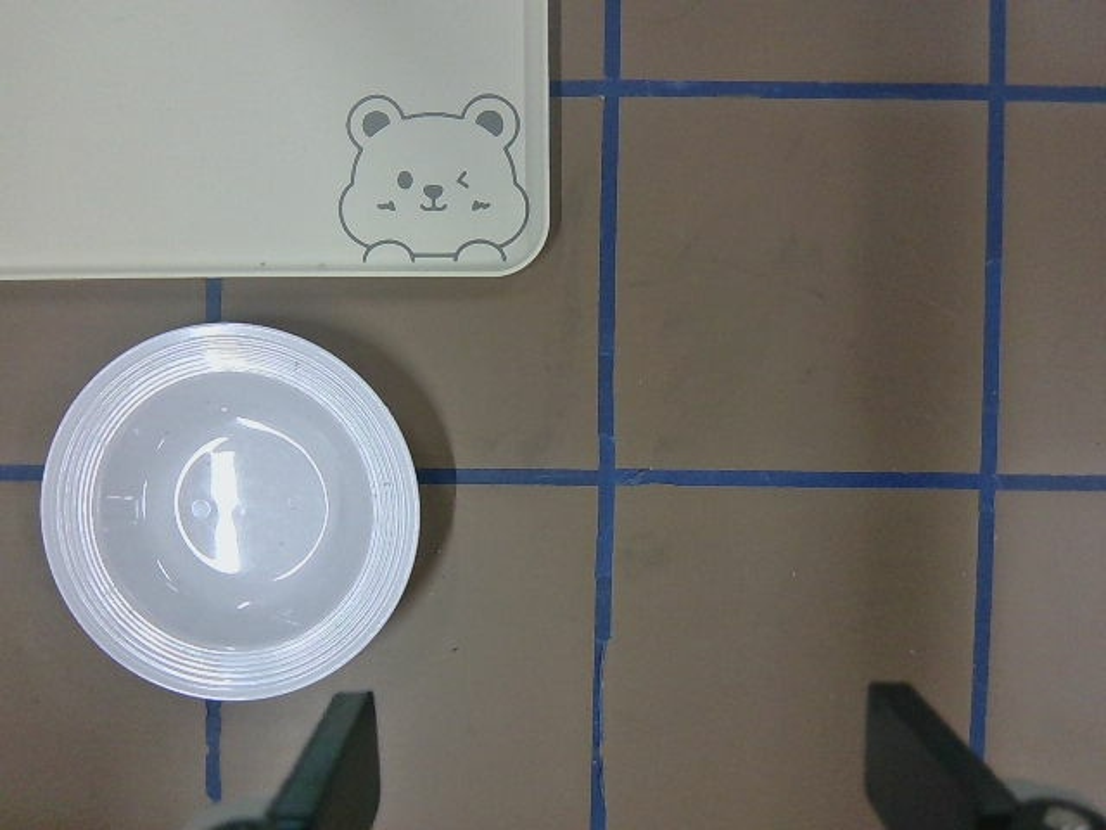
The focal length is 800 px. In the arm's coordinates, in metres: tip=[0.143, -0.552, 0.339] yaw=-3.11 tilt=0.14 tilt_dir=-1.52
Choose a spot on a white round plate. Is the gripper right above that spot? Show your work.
White round plate: pixel (232, 488)
Spot straight below the gripper: (580, 521)
Gap right in the picture ≈ -0.216 m
Gap up in the picture ≈ 0.026 m
Picture right, in the arm's axes = (cos(yaw), sin(yaw)) = (cos(-3.11), sin(-3.11)) = (-1.000, -0.032)
Picture up, in the arm's axes = (-sin(yaw), cos(yaw)) = (0.032, -1.000)
Move = gap right * picture right + gap up * picture up = -0.216 * (-1.000, -0.032) + 0.026 * (0.032, -1.000) = (0.217, -0.019) m
Goal = tip + move = (0.143, -0.552) + (0.217, -0.019) = (0.360, -0.571) m
Distance to move = sqrt(0.217^2 + (-0.019)^2) = 0.218 m
Lined up (within 0.02 m)? 0.218 >= 0.02, so no
